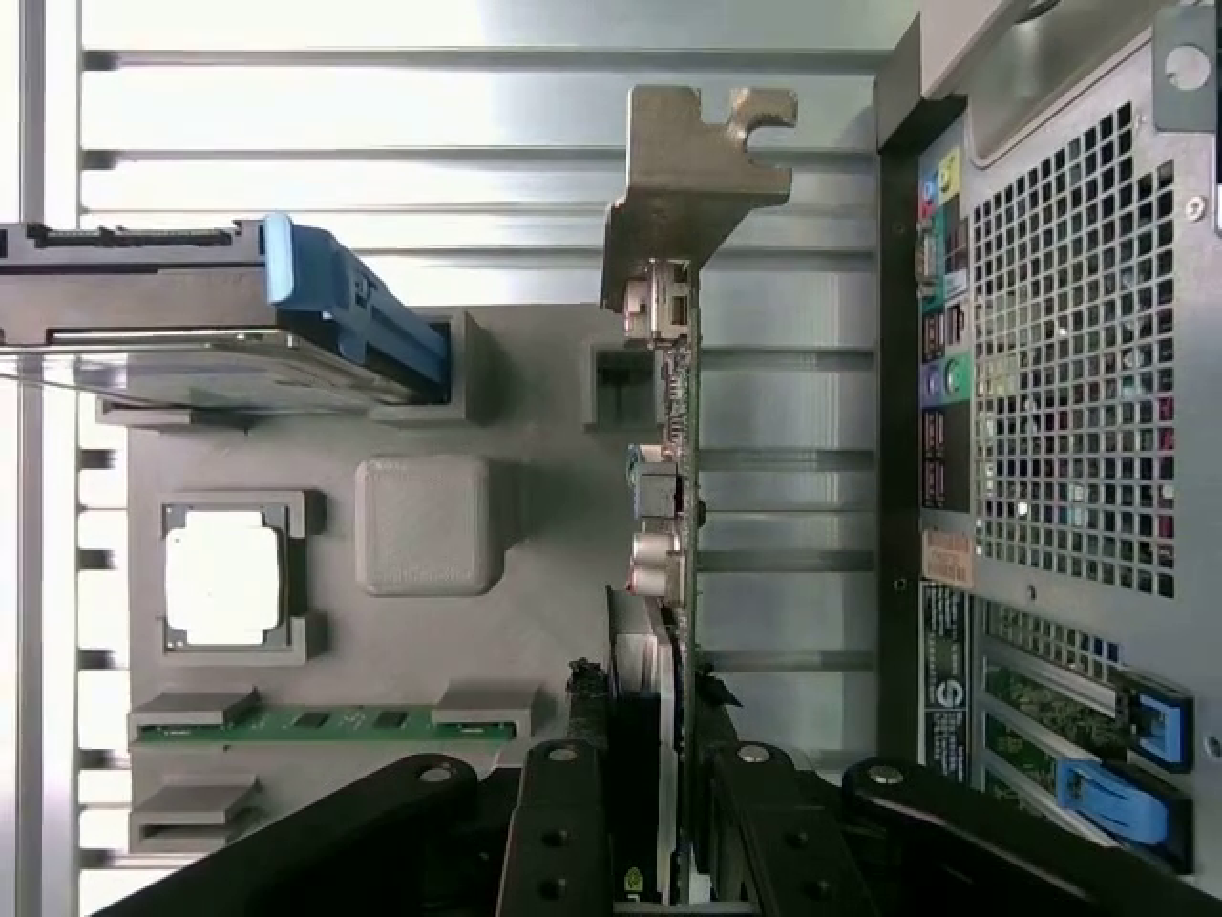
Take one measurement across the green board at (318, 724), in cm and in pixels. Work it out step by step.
Physical span ≈ 11.7 cm
Edges: (153, 726), (478, 724)
Span in pixels = √((478 - 153)² + (726 - 724)²) = 325 px
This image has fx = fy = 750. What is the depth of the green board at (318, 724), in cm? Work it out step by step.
Distance = focal length · physical span / span in pixels = 750 · 11.7 / 325 = 27.0 cm
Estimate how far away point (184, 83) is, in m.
0.301
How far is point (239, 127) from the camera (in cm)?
30.1
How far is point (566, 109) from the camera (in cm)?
29.9
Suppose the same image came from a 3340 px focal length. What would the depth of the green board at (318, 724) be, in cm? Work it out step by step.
Distance = focal length · physical span / span in pixels = 3340 · 11.7 / 325 = 120.2 cm
